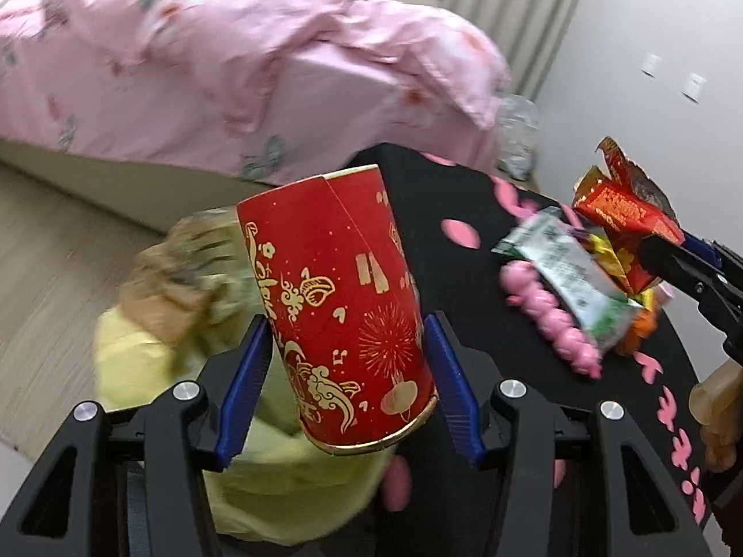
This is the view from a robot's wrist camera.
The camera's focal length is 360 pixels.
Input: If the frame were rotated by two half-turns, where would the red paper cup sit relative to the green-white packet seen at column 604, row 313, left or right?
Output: left
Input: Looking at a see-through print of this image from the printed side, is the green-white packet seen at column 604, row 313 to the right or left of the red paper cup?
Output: right
